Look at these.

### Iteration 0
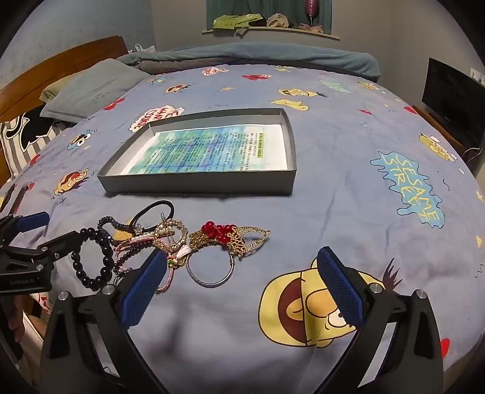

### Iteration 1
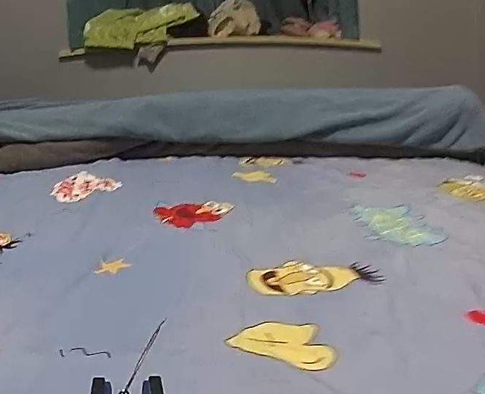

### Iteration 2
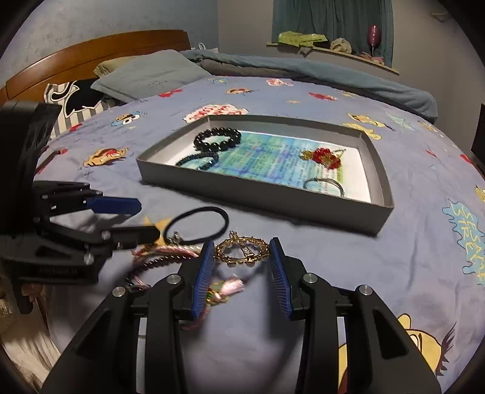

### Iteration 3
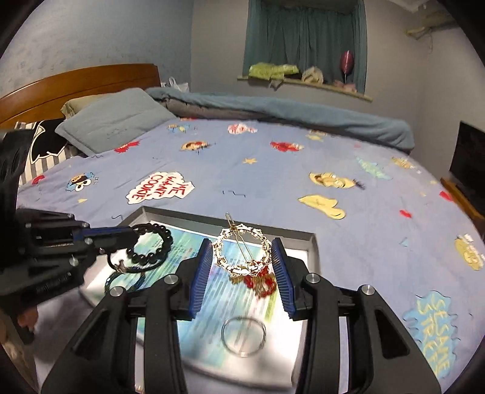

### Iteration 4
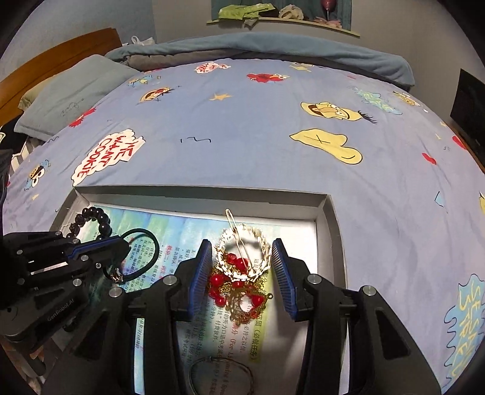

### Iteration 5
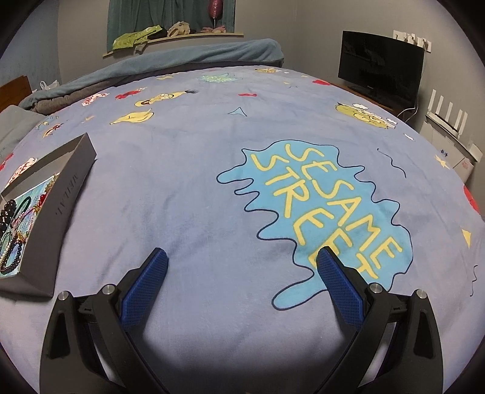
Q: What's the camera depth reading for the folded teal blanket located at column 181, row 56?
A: From the viewpoint of this photo, the folded teal blanket located at column 181, row 56 is 30.4 inches away.
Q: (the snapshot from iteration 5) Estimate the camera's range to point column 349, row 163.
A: The depth of point column 349, row 163 is 6.4 inches.
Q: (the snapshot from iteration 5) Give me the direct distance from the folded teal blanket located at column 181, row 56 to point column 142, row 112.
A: As the crow flies, the folded teal blanket located at column 181, row 56 to point column 142, row 112 is 31.1 inches.
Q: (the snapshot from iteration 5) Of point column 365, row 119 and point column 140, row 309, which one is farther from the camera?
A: Checking point column 140, row 309 against point column 365, row 119, the farther from the camera turns out to be point column 365, row 119.
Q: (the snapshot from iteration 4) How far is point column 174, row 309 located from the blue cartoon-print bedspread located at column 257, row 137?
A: The actual distance between point column 174, row 309 and the blue cartoon-print bedspread located at column 257, row 137 is close to 9.0 inches.
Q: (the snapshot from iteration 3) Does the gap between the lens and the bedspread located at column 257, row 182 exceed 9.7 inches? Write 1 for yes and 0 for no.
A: 1
